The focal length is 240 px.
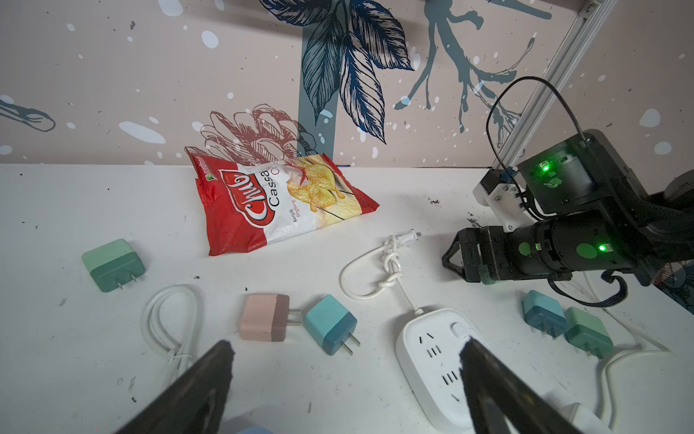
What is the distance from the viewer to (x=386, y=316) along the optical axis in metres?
0.312

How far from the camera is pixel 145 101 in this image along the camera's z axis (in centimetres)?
41.7

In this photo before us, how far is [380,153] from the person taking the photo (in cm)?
63.7

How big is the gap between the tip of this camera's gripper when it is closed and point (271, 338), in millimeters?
193

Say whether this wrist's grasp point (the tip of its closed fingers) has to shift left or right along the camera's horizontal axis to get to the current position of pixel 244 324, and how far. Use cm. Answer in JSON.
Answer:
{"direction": "left", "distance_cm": 10.2}

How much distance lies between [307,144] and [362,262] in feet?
1.005

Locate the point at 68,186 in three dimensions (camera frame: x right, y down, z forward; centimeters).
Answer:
(-42.4, -3.6, 37.3)

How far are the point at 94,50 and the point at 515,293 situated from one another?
2.390 ft

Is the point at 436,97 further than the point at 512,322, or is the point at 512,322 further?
the point at 436,97

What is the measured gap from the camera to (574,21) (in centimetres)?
58.2

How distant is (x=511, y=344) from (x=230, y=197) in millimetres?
417

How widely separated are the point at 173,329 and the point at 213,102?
1.208ft

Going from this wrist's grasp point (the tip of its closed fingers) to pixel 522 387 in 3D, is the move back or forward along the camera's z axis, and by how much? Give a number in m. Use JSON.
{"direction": "back", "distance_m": 0.026}

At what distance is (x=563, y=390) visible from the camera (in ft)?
0.931

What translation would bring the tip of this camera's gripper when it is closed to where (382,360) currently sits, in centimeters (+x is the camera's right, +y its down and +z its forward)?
(4.2, 10.4, 17.7)

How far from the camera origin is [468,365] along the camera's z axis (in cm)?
8.9

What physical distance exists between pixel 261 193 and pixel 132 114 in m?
0.282

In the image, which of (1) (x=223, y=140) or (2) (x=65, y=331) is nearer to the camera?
(2) (x=65, y=331)

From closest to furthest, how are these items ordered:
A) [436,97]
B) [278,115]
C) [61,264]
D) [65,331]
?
1. [65,331]
2. [61,264]
3. [278,115]
4. [436,97]

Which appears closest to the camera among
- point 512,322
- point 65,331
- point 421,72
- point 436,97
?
point 65,331

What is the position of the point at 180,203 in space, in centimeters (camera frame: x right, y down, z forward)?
(-26.6, -1.2, 39.2)

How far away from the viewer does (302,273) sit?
335mm

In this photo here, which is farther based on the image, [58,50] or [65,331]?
[58,50]

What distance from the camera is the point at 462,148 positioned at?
720 mm

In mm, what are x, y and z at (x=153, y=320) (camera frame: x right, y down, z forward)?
(-201, 107, 254)

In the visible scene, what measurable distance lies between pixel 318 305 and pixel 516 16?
0.701 meters

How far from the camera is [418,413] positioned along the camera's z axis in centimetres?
24.0
